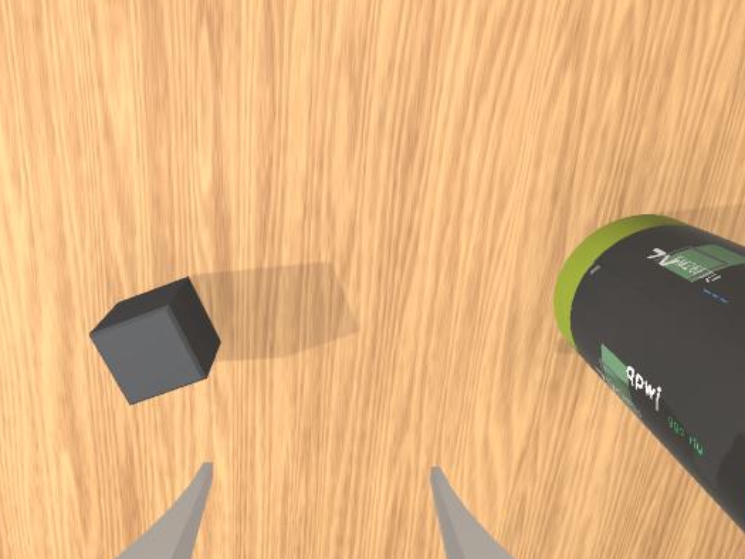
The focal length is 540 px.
Q1. Distance from the jaw tips to the spot at pixel 142,352 along the approach axis, in cm?
A1. approximately 3.0 cm

Q2. Which side would I find the block at 158,341 on relative to my fingers, left or right?
A2. left

Q3. How far apart sideways are the gripper tips and the bottle at 727,380, and in what direction, in cm?
A3. 9.3 cm to the right

Q4. How far vertically does the bottle at 727,380 sit from the gripper's forward line, in the gripper's own frame, in cm?
A4. 4.2 cm up

Q5. What is the up/down distance the TCP must travel in the tool frame to align with the block at 158,341, in cm?
A5. 2.7 cm up

Q6. find the forward offset of the spot at pixel 510,210 from the fingertips along the gripper's axis
In cm, please.
A6. approximately 5.9 cm

